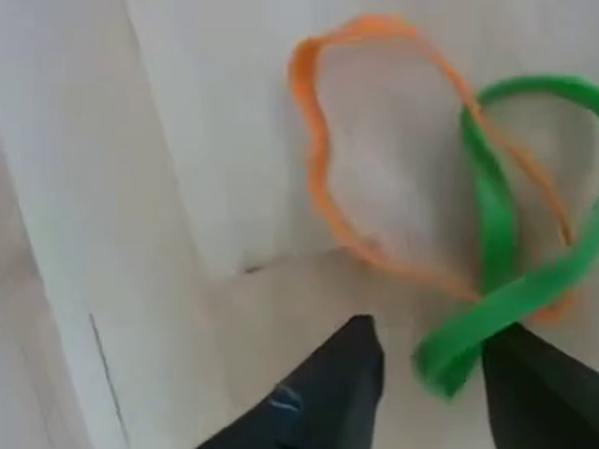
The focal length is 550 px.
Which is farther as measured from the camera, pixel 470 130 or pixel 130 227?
pixel 130 227

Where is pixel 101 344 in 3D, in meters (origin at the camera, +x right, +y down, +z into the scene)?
(-0.049, 0.030, 0.147)

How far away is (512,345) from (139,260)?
0.304ft

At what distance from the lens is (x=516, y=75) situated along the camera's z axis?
106 millimetres

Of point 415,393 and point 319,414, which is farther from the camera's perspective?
point 415,393

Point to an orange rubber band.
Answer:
(354, 134)

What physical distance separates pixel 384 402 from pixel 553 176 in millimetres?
60

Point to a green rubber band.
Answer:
(543,202)

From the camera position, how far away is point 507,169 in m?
0.11

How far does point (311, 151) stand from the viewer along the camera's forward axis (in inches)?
4.85

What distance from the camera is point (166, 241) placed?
138 millimetres

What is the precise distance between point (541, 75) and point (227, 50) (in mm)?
69

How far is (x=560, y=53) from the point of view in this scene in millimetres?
103

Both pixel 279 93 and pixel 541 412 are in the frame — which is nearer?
pixel 541 412

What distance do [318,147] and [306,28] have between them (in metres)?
0.03

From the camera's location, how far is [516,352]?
0.08m

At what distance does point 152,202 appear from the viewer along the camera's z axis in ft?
0.46

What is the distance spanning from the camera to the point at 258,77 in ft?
0.42

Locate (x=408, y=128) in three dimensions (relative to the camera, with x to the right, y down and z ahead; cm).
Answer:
(2.3, -2.0, 11.5)
